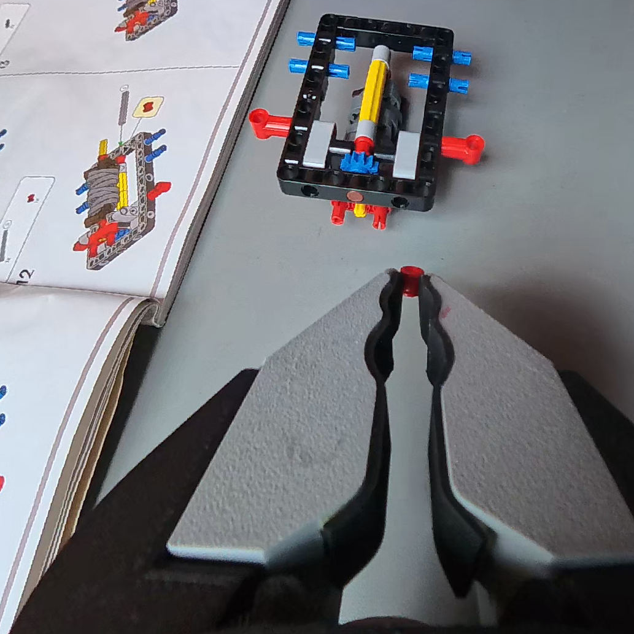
Estimate the real-world distance between the surface at 512,27 and the surface at 494,23.
=> 0.9 cm.
Tell me how far into the scene the surface at 375,514 sits, measured from the camera.
=> 7.5 cm.
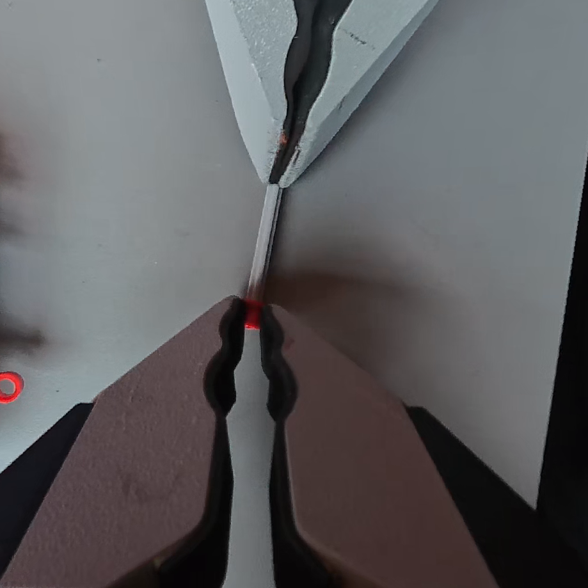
Estimate the real-world distance between the surface at 373,564 and the thin grey axle @ 265,238.
=> 10.4 cm.
Tell me how far into the scene the surface at 179,224 sits, measured from the camera.
=> 15.5 cm.
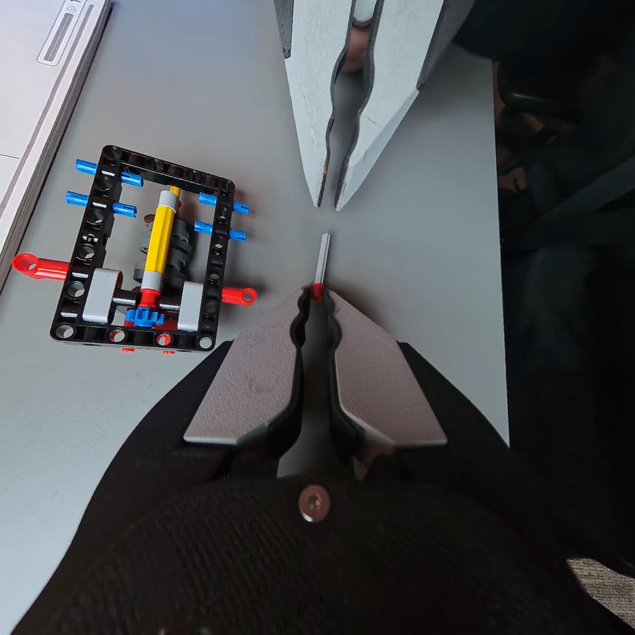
Estimate the real-world distance between the thin grey axle @ 323,256 and the surface at 46,567.
=> 18.4 cm.
Tell me how far into the scene the surface at 46,567 sits, measured from the camera.
=> 10.7 cm.
